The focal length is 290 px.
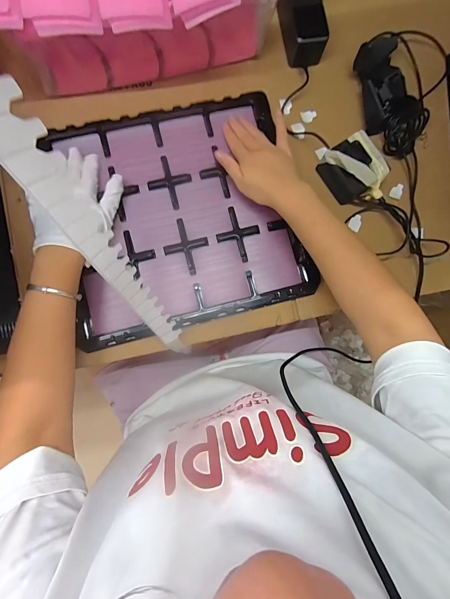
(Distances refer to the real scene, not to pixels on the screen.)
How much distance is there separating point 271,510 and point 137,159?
0.473m

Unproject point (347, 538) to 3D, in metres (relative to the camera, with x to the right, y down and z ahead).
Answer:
(0.081, 0.157, 0.193)

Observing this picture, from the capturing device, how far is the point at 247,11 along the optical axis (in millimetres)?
432

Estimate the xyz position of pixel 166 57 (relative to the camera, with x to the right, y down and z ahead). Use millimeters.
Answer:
(-88, -369, 447)

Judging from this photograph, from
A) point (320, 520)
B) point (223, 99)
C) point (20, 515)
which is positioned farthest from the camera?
point (223, 99)

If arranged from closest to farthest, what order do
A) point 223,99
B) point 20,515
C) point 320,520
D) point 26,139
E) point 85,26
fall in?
point 26,139 < point 320,520 < point 20,515 < point 85,26 < point 223,99

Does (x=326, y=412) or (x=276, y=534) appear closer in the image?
(x=276, y=534)

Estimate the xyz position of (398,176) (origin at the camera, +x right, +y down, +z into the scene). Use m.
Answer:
(0.282, -0.200, 0.478)

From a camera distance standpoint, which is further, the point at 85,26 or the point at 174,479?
the point at 85,26

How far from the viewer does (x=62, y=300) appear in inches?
14.13

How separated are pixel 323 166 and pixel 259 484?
433 mm

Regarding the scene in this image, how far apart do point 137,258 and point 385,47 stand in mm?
510

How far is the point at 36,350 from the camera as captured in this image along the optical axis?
1.101 feet

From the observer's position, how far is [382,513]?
0.202 meters

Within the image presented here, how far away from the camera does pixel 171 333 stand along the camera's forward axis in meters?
0.412

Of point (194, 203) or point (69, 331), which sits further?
point (194, 203)

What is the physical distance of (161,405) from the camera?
1.639 feet

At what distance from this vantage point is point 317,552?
194 mm

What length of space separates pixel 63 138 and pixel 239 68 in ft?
0.982

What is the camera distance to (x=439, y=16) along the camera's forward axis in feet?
1.567

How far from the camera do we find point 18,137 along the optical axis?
0.486ft

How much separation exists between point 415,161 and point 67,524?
0.646 meters

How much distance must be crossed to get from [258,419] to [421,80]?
1.981 feet
